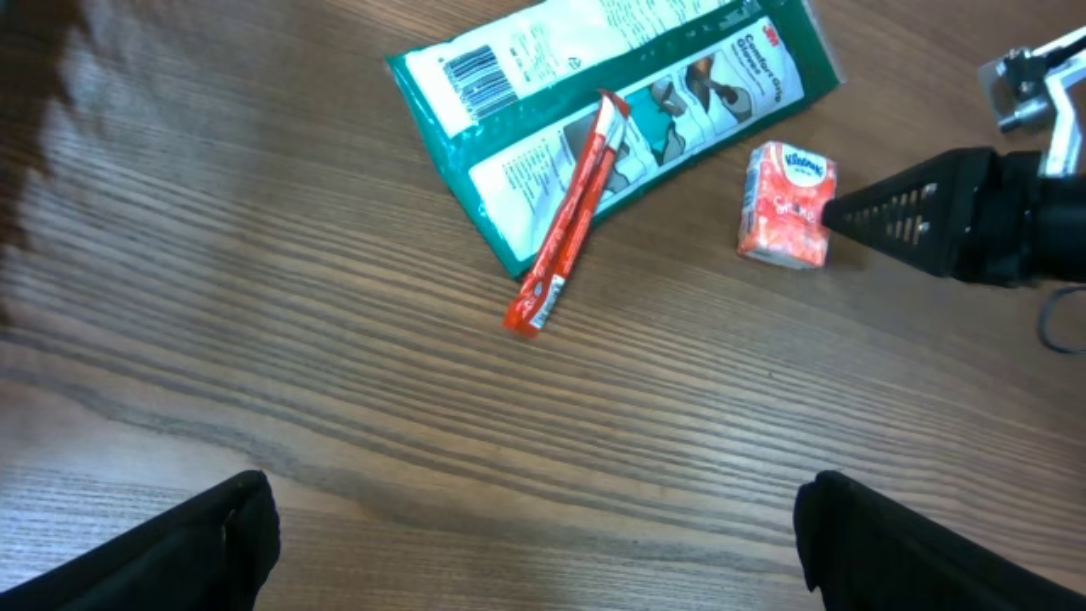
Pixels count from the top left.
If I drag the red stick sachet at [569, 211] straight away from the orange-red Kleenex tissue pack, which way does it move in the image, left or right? left
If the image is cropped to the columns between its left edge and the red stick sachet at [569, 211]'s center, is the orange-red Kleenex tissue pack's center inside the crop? no
